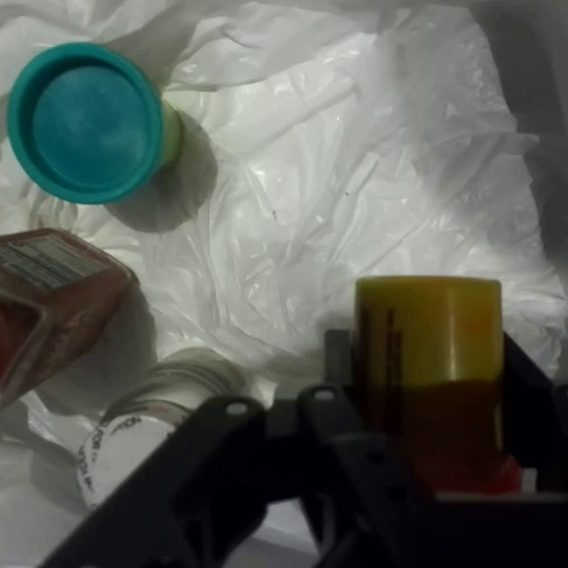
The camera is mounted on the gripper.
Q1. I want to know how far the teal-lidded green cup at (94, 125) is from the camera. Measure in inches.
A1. 7.6 in.

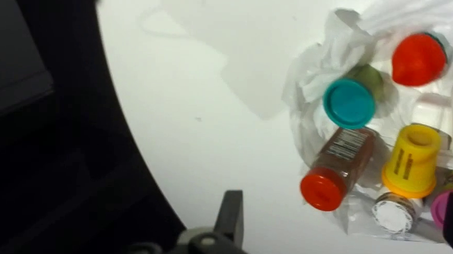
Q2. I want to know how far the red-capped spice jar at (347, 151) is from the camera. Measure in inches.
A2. 15.2 in.

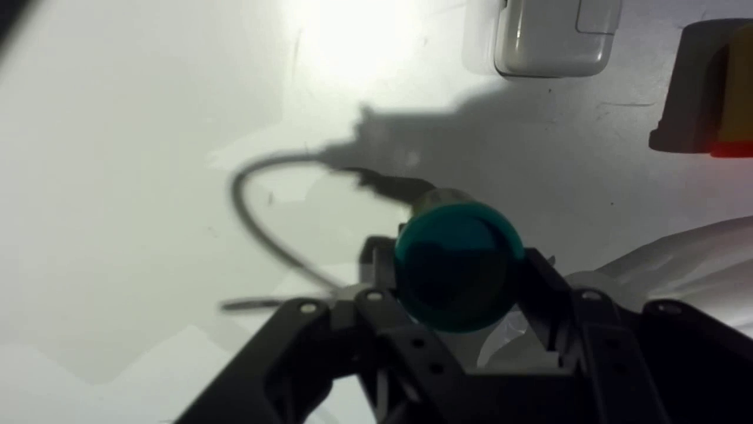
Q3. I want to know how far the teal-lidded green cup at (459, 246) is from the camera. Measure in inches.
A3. 6.4 in.

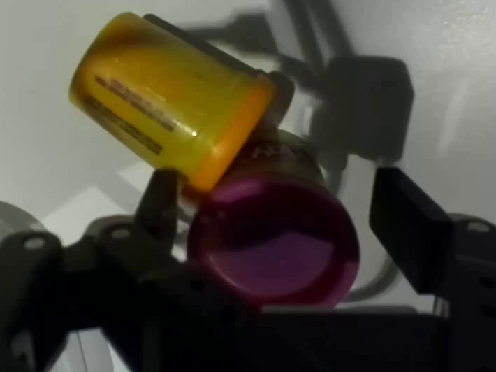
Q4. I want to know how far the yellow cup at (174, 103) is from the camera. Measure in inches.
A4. 6.1 in.

